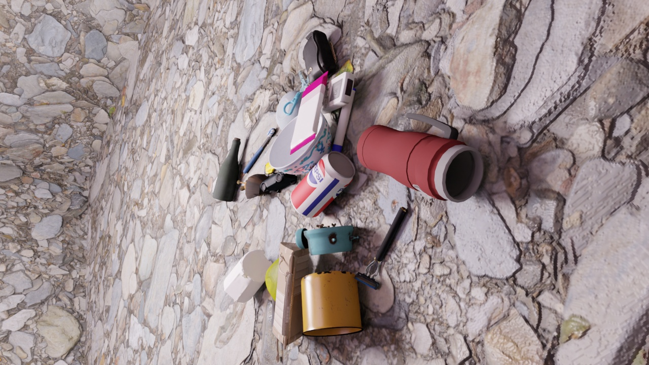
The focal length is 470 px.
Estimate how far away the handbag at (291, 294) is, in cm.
81.9
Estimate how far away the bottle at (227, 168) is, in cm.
126.5
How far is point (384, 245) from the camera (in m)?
0.747
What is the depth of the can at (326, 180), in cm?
88.5
